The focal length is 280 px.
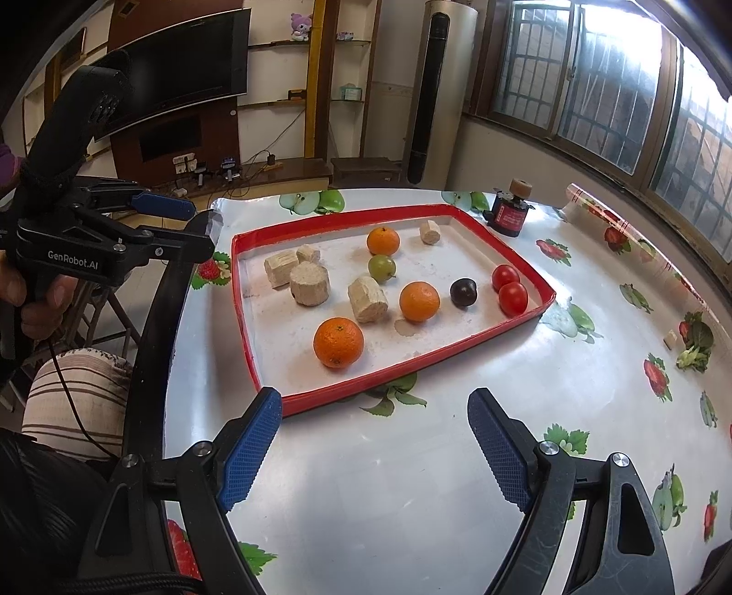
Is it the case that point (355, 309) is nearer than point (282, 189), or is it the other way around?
point (355, 309)

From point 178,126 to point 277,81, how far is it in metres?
0.754

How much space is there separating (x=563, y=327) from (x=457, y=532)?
0.798 feet

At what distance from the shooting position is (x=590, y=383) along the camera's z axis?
212 millimetres

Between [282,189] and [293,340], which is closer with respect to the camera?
[293,340]

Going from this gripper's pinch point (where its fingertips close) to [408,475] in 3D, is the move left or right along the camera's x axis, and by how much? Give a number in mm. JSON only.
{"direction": "right", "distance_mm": 21}

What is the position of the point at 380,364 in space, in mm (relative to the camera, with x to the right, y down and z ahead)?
(5, 37, 211)

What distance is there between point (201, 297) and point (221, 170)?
5.872 ft

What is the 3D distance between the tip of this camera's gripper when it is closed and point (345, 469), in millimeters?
67

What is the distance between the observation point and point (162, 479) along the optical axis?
0.181 feet

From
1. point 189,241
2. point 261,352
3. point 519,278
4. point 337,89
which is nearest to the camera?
point 189,241

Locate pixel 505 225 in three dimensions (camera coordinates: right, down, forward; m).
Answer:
(0.205, -0.139, 0.389)

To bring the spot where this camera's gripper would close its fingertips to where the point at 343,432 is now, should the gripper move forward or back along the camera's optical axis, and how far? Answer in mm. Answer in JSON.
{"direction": "forward", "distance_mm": 43}

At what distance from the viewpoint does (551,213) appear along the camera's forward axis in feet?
1.636

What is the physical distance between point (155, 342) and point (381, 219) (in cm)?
28.8

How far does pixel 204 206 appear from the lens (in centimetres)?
142.7

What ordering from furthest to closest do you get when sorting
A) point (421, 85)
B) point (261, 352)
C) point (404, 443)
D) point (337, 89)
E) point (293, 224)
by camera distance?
point (337, 89)
point (421, 85)
point (293, 224)
point (261, 352)
point (404, 443)

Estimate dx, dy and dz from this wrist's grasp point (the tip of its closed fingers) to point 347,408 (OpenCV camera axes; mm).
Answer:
(-18, 27, 56)

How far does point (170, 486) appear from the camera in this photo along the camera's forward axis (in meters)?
0.054

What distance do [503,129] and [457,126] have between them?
35.5 centimetres

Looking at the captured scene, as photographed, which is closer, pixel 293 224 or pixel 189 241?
pixel 189 241

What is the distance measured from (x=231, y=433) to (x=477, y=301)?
0.832 ft

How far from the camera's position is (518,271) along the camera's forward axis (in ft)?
0.978

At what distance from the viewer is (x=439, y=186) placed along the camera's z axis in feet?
6.408

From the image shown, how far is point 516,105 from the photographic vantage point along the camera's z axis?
4.650 ft

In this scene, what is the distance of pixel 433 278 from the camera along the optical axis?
0.953 feet

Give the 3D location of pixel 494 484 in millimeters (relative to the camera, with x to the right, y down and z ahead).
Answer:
(81, 114, 151)
